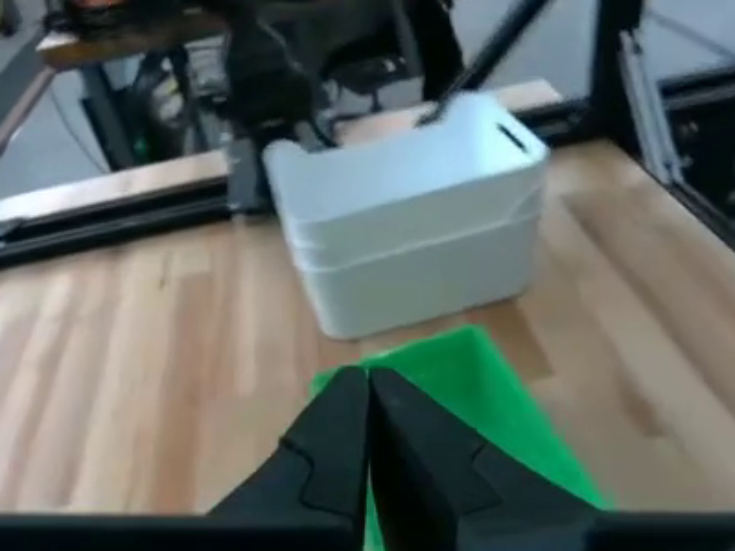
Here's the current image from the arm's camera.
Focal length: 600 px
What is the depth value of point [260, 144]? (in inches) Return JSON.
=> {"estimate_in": 25.8}
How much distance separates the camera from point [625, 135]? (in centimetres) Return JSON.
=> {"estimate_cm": 67.8}
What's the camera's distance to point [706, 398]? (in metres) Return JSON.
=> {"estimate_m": 0.417}
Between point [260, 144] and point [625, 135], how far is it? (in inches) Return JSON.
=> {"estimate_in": 15.7}
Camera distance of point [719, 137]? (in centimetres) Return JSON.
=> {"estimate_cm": 70.3}
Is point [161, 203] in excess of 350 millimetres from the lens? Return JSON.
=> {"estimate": true}
